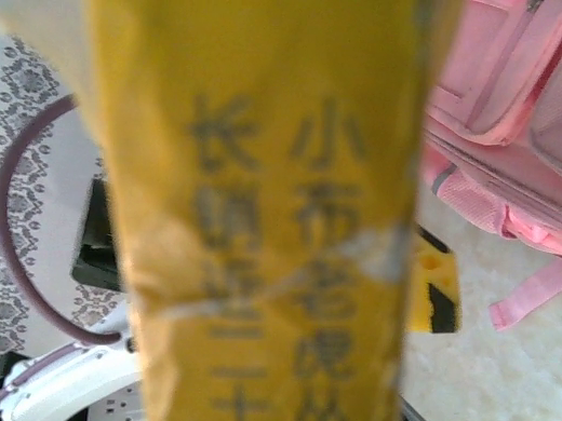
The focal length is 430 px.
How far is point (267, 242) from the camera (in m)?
0.047
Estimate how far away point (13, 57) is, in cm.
57.9
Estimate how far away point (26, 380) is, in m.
0.391
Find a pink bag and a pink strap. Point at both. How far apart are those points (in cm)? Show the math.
Pink bag: at (526, 123), depth ~ 29.2 cm
Pink strap: at (560, 274), depth ~ 35.1 cm
Difference in the image plane ~ 12.4 cm
Depth difference = 35.1 - 29.2 = 5.9 cm
Total distance = sqrt(difference in the image plane**2 + depth difference**2) = sqrt(12.4**2 + 5.9**2) = 13.7 cm
